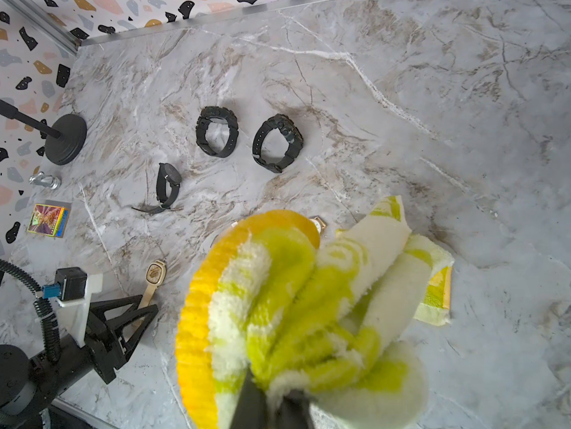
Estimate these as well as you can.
**Question:** At which pixel can you see a watch, and how far away, in centimetres?
**Answer:** (156,272), 47.4 cm

